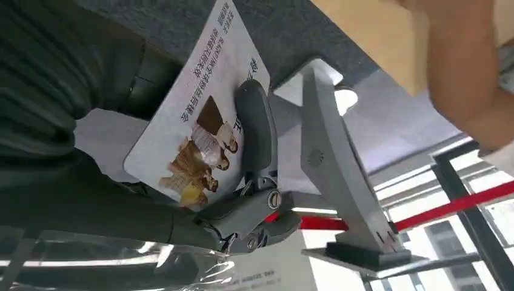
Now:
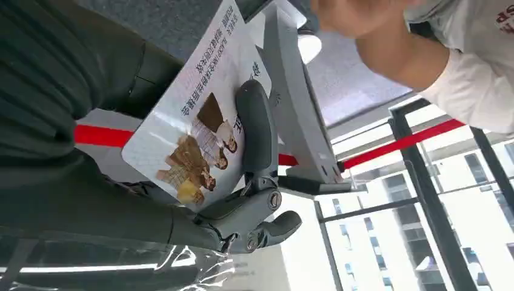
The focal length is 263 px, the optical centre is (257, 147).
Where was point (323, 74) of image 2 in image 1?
[361, 125]
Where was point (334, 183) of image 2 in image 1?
[394, 253]
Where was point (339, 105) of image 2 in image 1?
[377, 152]
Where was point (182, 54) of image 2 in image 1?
hidden
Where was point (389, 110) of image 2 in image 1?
[431, 156]
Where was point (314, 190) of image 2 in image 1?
[373, 263]
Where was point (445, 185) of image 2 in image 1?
[513, 240]
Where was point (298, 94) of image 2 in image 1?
[342, 152]
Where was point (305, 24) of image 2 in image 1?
[341, 81]
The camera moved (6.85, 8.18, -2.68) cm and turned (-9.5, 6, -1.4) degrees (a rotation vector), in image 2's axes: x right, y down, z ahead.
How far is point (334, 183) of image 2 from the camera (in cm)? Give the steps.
Match in image 1: (394, 253)
Lens distortion: small
Without the rotation = (394, 253) rotated by (9.5, -6, 1.4) degrees = (353, 204)
Disparity in y = 204 − 183 = 21 px
Pixels from centre = 204 − 147 = 57 px
Depth = (focal length × move down − pixels from centre × move ahead) / disparity = (263 × 8.18 − 57 × (-2.68)) / 21 = (2151.34 − (-152.76)) / 21 = 2304.1 / 21 = 109.7 cm
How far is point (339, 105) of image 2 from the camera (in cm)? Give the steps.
Match in image 1: (377, 152)
Lens distortion: small
Without the rotation = (377, 152) rotated by (9.5, -6, 1.4) degrees = (346, 111)
Disparity in x = 346 − 339 = 7 px, too small to triangulate
Depth by eye ≈ 281.6 cm
